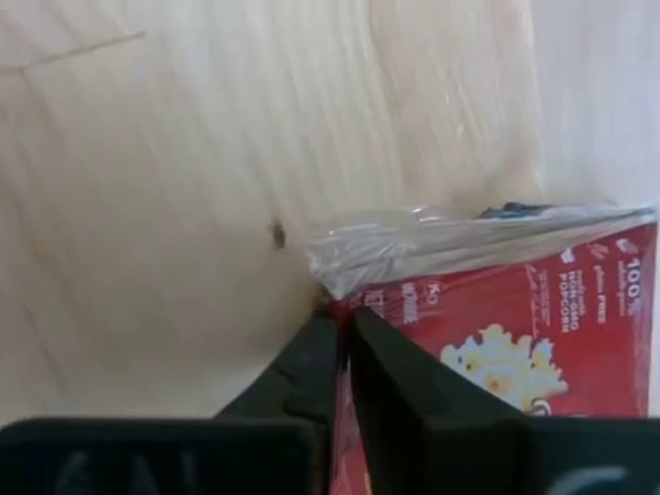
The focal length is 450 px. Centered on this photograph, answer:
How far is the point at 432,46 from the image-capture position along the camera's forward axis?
0.089m

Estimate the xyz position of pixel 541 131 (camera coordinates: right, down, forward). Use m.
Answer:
(0.049, -0.027, 0.109)

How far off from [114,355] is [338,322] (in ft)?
0.148

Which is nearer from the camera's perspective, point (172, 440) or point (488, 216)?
point (172, 440)

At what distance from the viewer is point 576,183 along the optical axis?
12.0 centimetres

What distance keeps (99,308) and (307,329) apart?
0.039 m

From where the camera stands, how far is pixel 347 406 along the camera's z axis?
0.098 m

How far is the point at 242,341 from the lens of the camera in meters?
0.086

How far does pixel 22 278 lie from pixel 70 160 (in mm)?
20

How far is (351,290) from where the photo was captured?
96mm

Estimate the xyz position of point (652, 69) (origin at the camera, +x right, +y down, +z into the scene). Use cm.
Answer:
(8.3, -4.6, 12.2)

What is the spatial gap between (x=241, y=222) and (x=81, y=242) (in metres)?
0.027

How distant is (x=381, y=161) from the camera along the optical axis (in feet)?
0.296

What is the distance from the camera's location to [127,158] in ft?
0.223

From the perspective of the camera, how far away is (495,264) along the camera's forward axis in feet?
0.363

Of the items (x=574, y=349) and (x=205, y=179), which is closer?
(x=205, y=179)

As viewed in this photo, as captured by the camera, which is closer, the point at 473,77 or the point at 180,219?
the point at 180,219

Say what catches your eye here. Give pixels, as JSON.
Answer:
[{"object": "clear sealed strip", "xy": [454, 226]}]
